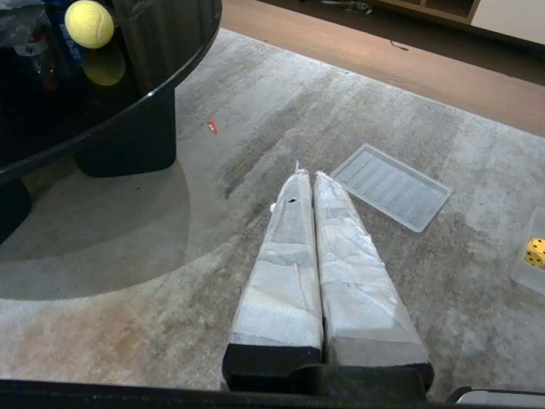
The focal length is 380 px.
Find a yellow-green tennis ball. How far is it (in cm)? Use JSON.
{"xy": [88, 20], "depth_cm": 53.8}
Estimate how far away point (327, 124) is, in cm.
114.6
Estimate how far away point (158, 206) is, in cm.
92.9
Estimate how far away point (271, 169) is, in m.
1.017
